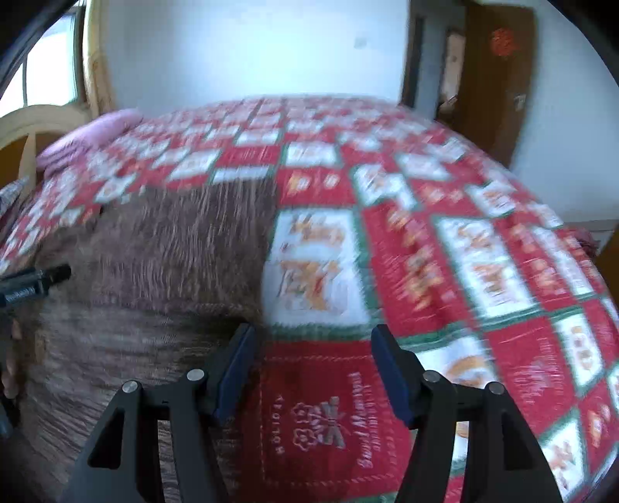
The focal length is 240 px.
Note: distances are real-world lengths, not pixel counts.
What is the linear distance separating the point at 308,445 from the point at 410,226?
21.0 centimetres

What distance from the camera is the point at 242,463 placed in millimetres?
87

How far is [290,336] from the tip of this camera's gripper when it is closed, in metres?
0.022

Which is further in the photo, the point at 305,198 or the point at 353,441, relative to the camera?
the point at 305,198

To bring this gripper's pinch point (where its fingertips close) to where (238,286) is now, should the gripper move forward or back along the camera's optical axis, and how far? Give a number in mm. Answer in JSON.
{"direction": "forward", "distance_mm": 28}

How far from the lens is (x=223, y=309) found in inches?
5.65

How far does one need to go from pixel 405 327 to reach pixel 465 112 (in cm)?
281.5

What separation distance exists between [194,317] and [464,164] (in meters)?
0.502

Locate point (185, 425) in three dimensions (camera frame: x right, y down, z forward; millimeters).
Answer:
(-35, 44, 48)

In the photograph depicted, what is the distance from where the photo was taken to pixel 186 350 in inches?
4.89

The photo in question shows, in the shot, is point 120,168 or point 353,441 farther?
point 120,168

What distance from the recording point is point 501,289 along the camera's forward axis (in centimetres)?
16.4

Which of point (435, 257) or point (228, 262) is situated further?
point (435, 257)

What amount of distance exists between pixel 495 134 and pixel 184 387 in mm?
2553

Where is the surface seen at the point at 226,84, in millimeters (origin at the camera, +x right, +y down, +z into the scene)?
(-702, -1504, 1446)

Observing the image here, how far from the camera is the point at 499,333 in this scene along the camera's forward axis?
0.135 meters

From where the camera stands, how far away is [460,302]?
0.513 feet

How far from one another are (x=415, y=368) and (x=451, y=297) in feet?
0.359

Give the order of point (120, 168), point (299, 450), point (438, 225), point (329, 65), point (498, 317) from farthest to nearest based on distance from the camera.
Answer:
point (329, 65), point (120, 168), point (438, 225), point (498, 317), point (299, 450)

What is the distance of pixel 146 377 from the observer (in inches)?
4.31

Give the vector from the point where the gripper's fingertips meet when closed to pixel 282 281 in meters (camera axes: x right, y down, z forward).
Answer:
(-0.022, -0.025, 0.046)

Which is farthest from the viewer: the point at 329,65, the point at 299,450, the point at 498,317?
the point at 329,65

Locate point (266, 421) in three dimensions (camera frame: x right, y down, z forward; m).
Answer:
(-0.024, 0.084, 0.107)

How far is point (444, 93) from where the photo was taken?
9.017 feet

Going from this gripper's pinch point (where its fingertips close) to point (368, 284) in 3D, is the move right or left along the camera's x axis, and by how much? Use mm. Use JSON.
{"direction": "right", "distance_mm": 41}

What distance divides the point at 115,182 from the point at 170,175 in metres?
0.170

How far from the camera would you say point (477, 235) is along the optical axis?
21.9 cm
